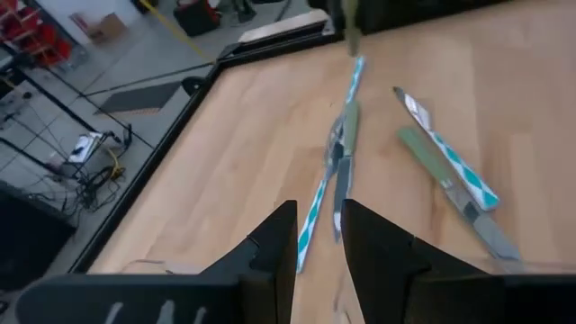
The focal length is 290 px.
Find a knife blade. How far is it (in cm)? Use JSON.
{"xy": [502, 250], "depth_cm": 24.6}
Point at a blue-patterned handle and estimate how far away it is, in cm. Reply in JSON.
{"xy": [487, 199], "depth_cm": 27.1}
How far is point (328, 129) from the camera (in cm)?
44.0
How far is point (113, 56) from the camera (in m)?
5.241
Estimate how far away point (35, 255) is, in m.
2.135
